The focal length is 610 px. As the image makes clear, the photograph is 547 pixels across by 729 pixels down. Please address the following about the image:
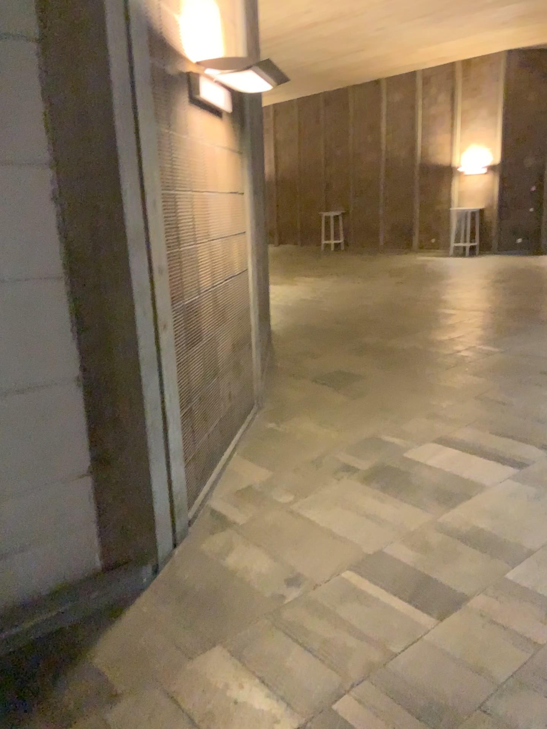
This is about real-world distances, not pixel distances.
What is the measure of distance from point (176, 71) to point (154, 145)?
0.55m

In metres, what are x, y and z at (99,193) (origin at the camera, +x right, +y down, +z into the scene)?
(-0.62, -0.59, 2.19)

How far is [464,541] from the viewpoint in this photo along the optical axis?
2703 mm

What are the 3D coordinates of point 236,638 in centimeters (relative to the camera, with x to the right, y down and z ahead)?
(-13, 99, 214)

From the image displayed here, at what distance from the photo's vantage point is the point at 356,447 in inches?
150

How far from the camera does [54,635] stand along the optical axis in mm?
2180

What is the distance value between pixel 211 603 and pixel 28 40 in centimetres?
213

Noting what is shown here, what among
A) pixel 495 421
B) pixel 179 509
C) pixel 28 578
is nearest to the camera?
pixel 28 578

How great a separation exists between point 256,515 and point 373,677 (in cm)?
116

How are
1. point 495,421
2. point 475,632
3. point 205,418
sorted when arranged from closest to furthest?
1. point 475,632
2. point 205,418
3. point 495,421

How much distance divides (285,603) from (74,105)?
1.98 metres

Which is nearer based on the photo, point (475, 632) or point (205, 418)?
point (475, 632)

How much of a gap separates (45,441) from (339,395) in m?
2.81

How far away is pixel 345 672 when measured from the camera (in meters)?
1.97

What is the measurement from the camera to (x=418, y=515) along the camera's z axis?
2.94m

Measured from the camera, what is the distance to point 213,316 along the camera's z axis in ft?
11.1

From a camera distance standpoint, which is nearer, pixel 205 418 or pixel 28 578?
pixel 28 578

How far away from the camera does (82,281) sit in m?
2.28

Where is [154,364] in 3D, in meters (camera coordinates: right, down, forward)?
(-0.48, 0.03, 2.47)

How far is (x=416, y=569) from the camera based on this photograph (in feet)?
8.22

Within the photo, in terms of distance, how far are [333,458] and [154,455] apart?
1457mm

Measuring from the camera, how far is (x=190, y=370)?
300 centimetres

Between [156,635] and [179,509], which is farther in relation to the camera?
[179,509]
